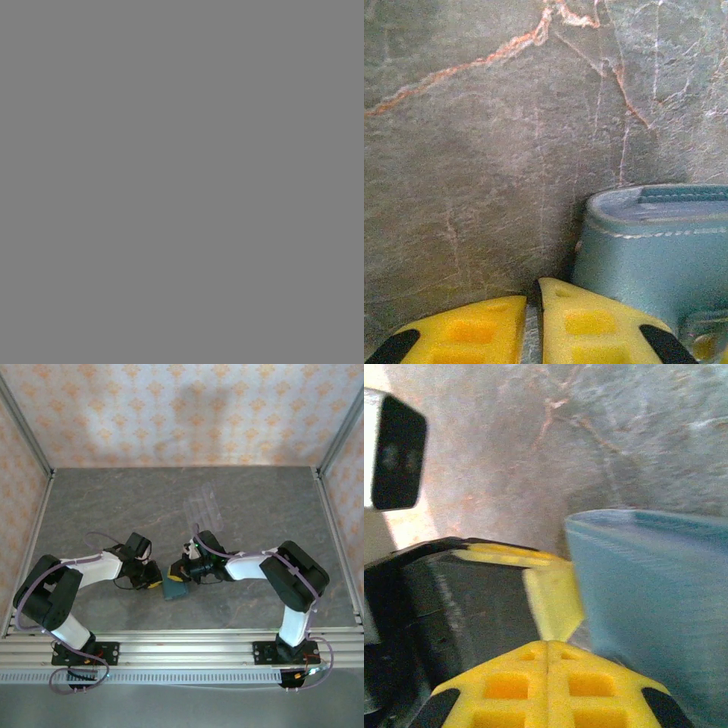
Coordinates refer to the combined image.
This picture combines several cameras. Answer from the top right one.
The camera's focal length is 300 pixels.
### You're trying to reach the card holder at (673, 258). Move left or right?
right

